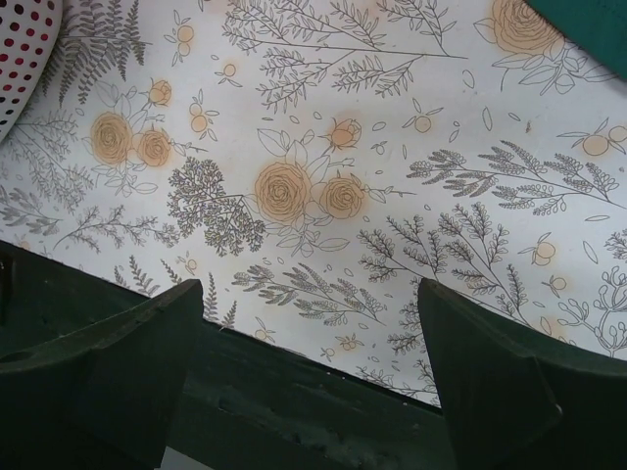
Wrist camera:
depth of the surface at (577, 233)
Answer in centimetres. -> About 20.8 centimetres.
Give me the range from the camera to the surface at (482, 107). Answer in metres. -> It's about 0.213 metres away.
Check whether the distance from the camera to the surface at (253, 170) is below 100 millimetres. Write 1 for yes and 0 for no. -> 0
